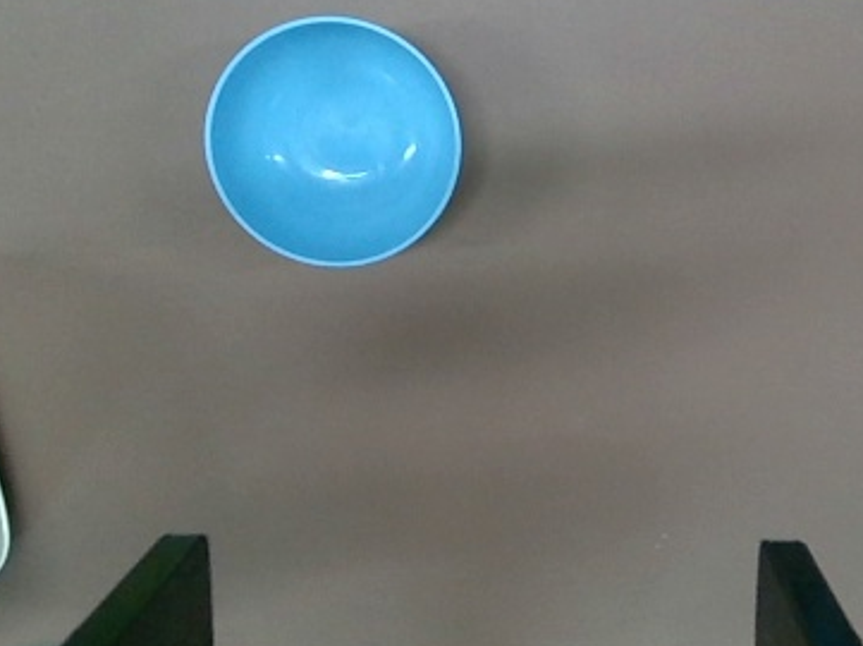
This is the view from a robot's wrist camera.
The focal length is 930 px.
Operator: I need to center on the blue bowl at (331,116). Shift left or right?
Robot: Left.
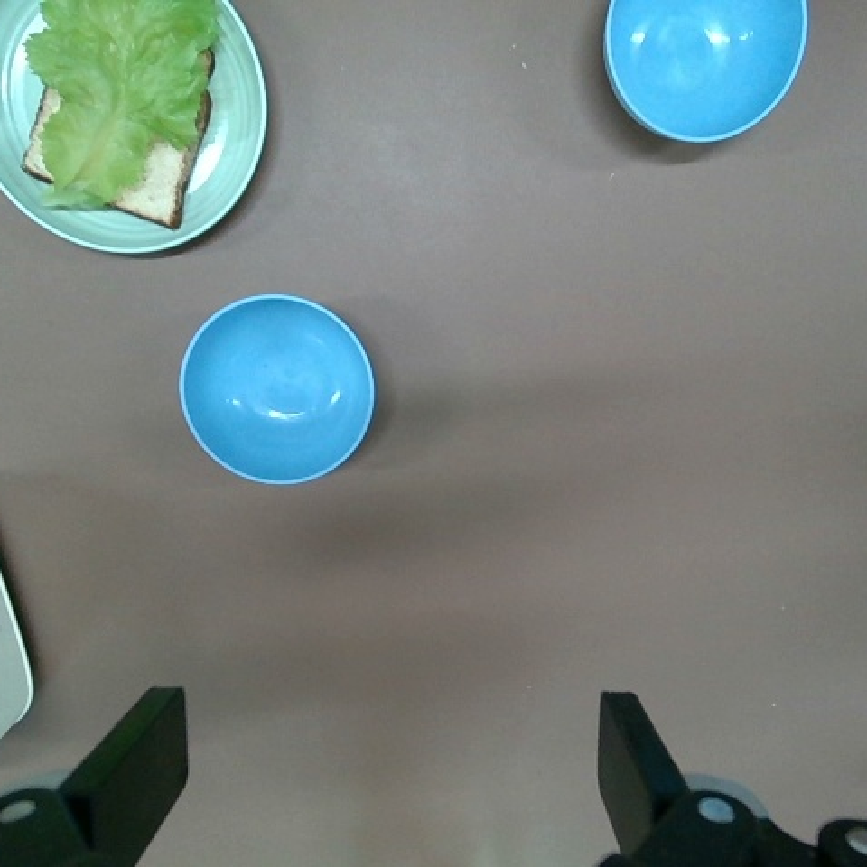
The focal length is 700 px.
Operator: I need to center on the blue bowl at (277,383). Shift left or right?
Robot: Left.
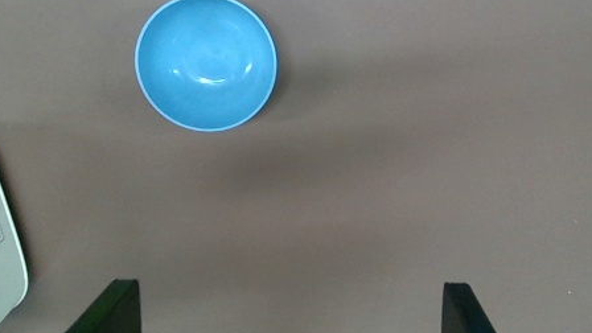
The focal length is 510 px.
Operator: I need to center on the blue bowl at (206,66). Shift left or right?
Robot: Left.
